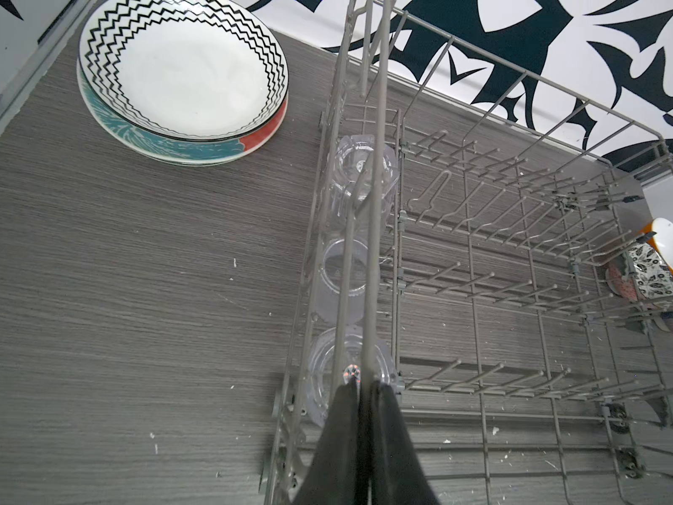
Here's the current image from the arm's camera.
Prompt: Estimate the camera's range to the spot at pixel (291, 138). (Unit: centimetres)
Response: approx. 39.8 cm

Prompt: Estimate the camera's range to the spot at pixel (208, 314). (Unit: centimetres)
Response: approx. 30.4 cm

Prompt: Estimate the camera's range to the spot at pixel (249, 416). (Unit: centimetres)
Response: approx. 28.6 cm

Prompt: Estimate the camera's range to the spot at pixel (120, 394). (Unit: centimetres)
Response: approx. 26.7 cm

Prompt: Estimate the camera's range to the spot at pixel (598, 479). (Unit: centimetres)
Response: approx. 34.8 cm

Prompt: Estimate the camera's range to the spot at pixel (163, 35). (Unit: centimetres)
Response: approx. 35.4 cm

